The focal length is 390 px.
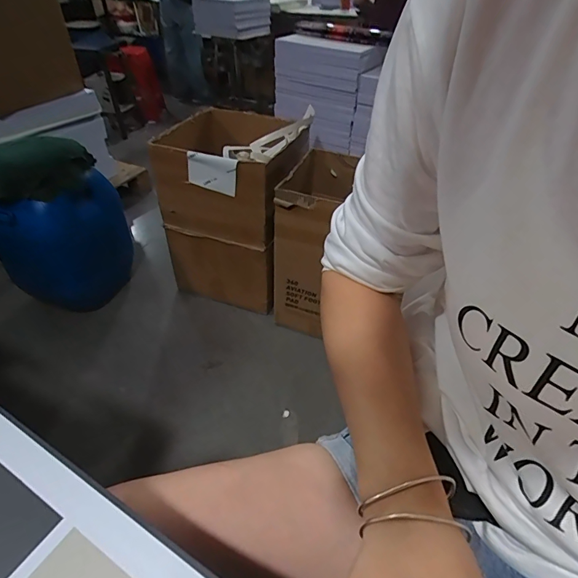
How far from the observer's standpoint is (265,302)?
142.8cm

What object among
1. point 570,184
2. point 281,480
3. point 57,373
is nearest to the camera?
point 570,184

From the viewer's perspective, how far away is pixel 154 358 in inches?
50.47

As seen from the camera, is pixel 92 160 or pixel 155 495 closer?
pixel 155 495

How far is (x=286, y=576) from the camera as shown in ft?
1.03

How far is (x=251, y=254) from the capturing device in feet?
4.27

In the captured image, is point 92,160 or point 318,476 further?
point 92,160

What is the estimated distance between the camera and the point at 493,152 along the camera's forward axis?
0.638 feet

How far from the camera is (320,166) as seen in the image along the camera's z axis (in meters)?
1.27

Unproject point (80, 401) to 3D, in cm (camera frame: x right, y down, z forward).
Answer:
(-60.5, 32.8, 112.8)

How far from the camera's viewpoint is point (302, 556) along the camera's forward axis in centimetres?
32.1

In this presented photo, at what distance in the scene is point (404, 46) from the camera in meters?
0.22

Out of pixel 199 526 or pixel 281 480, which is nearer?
pixel 199 526

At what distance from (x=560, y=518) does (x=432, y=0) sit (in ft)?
0.96

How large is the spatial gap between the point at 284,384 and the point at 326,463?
87.8 centimetres

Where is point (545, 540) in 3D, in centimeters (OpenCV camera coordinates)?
(15.9, 15.7, 24.1)

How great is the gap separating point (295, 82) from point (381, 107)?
1.33m

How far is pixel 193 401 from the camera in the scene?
1174 mm

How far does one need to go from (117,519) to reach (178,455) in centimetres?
87.2

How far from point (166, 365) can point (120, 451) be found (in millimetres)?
304

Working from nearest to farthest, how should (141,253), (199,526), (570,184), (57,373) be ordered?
(570,184), (199,526), (57,373), (141,253)

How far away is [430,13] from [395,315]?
212 millimetres

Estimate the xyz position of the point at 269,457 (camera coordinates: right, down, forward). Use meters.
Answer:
(-0.020, 0.171, 0.394)
